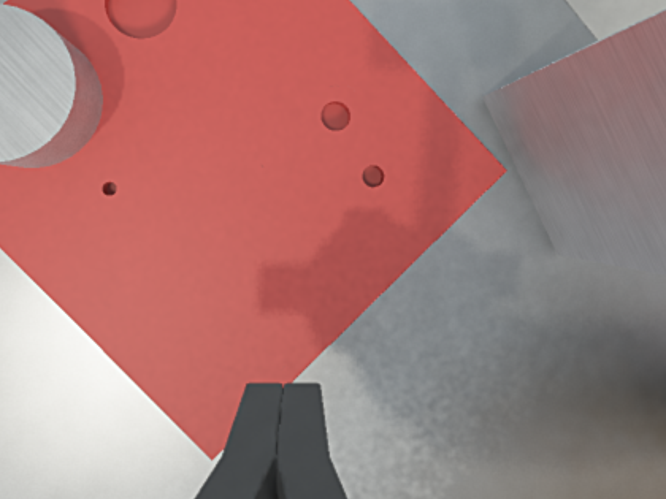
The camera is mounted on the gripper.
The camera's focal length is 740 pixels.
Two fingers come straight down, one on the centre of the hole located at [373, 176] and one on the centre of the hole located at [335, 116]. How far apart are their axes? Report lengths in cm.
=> 3.0
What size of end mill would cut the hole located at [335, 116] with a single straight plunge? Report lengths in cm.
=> 1.3
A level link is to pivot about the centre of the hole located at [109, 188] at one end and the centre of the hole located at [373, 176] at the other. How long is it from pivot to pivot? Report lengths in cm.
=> 10.9
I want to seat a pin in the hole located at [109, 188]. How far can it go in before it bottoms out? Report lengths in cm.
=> 0.9
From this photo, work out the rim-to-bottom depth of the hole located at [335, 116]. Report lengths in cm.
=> 0.8
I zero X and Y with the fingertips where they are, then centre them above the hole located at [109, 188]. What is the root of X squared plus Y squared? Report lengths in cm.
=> 8.0
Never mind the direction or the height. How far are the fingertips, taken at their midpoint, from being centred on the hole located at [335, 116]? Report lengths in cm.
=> 8.1
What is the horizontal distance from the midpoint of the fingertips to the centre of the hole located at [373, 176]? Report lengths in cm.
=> 6.7
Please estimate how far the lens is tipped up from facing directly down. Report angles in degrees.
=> 7
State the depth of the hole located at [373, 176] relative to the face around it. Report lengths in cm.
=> 0.9
